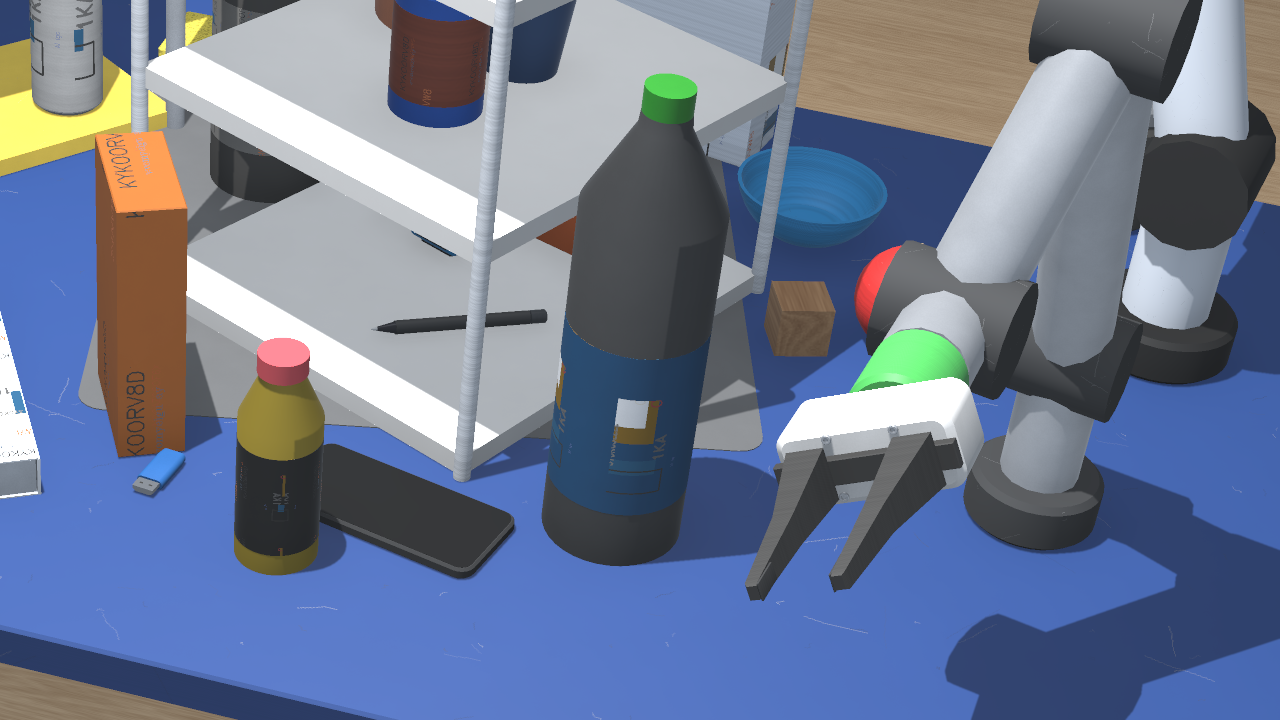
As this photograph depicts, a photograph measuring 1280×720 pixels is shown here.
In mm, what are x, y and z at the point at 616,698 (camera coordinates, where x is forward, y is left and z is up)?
(1387, 14, -195)

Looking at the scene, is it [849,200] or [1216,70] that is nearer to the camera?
[1216,70]

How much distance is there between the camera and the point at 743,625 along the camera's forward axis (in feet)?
4.768

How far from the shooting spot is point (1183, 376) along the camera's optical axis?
1.721 meters

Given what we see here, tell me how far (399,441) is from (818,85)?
2.352m

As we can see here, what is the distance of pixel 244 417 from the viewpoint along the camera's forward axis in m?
1.392

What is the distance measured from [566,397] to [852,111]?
2389mm

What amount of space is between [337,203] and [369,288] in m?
0.115

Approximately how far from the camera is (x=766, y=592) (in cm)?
105.5

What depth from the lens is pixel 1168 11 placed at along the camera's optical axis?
1.231 meters

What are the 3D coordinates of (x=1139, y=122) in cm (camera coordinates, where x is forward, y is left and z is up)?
(130.5, -27.0, 12.9)

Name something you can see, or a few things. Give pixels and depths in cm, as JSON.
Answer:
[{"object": "phone", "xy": [409, 513], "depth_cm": 149.2}, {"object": "pen", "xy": [461, 321], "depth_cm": 164.6}]

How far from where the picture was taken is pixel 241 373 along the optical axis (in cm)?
160.6

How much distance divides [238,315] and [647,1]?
1.462ft

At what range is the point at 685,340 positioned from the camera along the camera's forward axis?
4.598 feet

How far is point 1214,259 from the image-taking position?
1.697m

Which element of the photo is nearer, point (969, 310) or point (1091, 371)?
point (969, 310)

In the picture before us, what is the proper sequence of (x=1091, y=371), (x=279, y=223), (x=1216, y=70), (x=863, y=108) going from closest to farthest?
1. (x=1091, y=371)
2. (x=1216, y=70)
3. (x=279, y=223)
4. (x=863, y=108)
